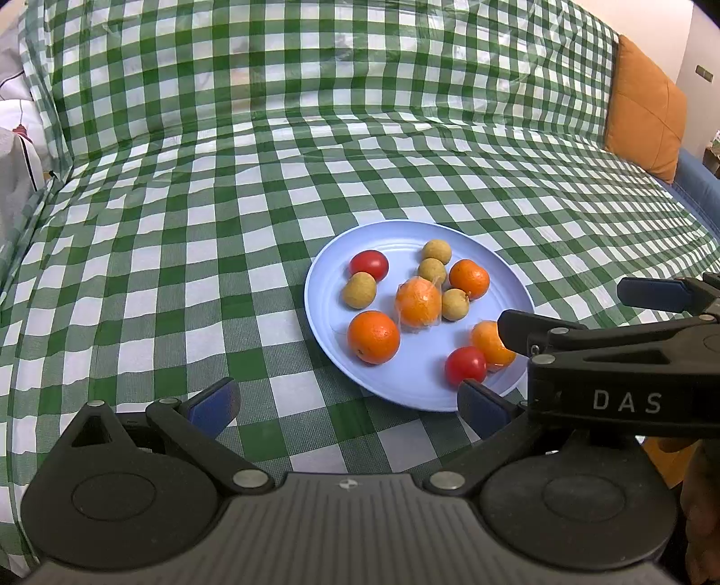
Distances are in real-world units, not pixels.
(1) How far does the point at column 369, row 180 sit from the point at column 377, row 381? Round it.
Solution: ~0.28 m
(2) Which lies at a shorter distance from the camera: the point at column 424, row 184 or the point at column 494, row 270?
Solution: the point at column 494, row 270
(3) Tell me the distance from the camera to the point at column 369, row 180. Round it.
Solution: ~0.41 m
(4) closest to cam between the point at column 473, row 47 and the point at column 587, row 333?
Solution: the point at column 587, row 333
